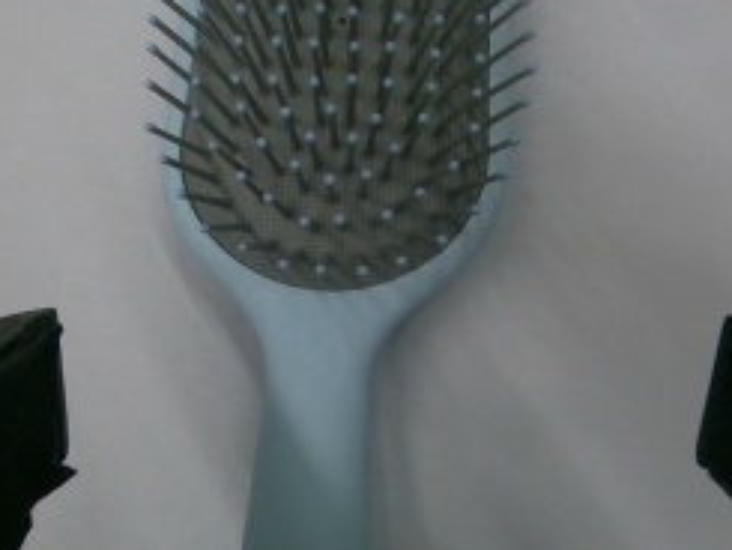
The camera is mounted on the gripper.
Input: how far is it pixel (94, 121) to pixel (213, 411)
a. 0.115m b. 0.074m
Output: b.
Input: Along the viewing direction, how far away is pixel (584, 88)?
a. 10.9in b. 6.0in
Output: b.
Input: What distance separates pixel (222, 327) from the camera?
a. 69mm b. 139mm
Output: b.
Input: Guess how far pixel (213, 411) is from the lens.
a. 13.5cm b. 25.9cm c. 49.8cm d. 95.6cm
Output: a.
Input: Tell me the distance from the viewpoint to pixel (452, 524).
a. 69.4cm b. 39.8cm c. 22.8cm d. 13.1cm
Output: d.
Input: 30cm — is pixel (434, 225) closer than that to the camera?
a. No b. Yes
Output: b.
